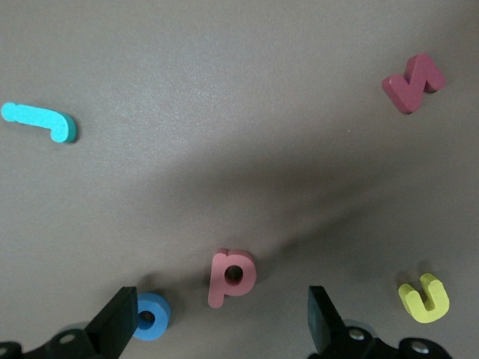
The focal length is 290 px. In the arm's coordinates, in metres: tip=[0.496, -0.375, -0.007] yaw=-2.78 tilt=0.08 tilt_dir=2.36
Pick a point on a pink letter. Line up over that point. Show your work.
Pink letter: at (221, 286)
Going straight down, the gripper lands at: (223, 292)
Error right in the image ≈ -0.001 m
Error up in the image ≈ 0.006 m
Image right, in the arm's axes = (cos(yaw), sin(yaw)) = (cos(-2.78), sin(-2.78)) = (-0.935, -0.354)
Image up, in the arm's axes = (-sin(yaw), cos(yaw)) = (0.354, -0.935)
Move = error right * image right + error up * image up = -0.001 * (-0.935, -0.354) + 0.006 * (0.354, -0.935) = (0.003, -0.005) m
Goal = tip + move = (0.496, -0.375) + (0.003, -0.005) = (0.499, -0.380) m
Distance to move = sqrt(0.003^2 + (-0.005)^2) = 0.006 m
Lined up to begin with (within 0.02 m)? 0.006 < 0.02, so yes
